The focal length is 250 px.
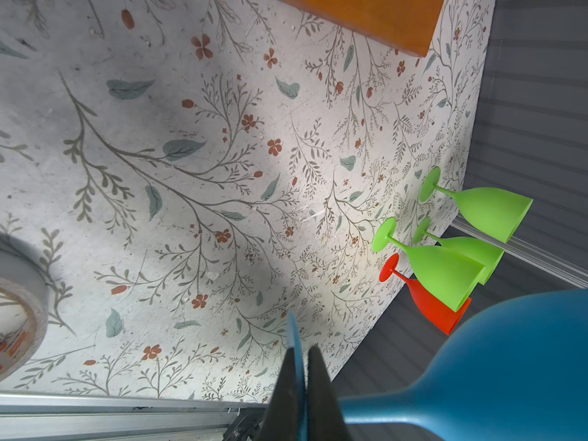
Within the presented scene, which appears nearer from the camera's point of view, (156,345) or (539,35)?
(156,345)

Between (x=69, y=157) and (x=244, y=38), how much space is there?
136 mm

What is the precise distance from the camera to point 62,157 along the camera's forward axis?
150 mm

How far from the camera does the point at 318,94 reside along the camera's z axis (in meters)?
0.24

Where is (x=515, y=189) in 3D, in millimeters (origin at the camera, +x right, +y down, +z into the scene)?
(580, -76, 627)

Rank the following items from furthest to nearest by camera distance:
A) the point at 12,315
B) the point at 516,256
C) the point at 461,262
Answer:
the point at 516,256 → the point at 461,262 → the point at 12,315

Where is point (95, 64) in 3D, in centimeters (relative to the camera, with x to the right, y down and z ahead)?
(-11.0, -8.1, 14.1)

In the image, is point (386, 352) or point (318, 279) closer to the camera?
point (318, 279)

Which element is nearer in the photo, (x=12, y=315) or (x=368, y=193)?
(x=12, y=315)

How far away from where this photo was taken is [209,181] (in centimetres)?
21.3

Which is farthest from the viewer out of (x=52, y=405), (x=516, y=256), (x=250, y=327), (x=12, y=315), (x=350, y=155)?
(x=516, y=256)

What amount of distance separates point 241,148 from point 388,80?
0.670 ft

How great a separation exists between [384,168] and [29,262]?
0.39m

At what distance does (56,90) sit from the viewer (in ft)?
0.45

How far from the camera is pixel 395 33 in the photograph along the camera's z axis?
244 mm

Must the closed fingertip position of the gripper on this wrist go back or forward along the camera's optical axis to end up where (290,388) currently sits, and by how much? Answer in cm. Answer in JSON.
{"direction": "back", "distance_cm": 2.3}

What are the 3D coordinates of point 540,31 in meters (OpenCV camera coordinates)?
(0.409, -0.295, 0.397)

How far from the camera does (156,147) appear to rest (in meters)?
0.18

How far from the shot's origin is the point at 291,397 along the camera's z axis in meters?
0.07

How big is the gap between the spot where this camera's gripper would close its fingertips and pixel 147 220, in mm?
162

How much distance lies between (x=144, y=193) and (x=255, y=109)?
10.7cm

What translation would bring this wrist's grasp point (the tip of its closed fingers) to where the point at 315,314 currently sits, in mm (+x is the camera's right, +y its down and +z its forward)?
(36, 108, 352)

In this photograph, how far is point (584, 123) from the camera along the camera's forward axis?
17.08 inches

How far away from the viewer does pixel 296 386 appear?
0.07 m

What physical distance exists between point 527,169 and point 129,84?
778 mm

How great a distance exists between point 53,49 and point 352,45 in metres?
0.23

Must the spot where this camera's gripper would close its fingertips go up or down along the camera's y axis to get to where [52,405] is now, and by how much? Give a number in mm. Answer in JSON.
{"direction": "down", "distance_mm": 94}
